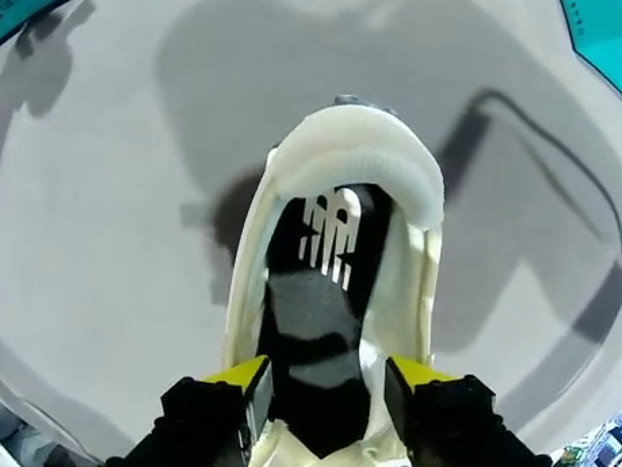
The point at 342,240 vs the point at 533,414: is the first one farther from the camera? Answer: no
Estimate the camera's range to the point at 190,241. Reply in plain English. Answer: I'd estimate 185 millimetres.
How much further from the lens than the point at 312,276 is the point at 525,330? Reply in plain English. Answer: By about 56 millimetres.
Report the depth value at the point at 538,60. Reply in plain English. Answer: The depth is 163 millimetres.
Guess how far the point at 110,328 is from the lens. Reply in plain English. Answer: Around 195 millimetres.
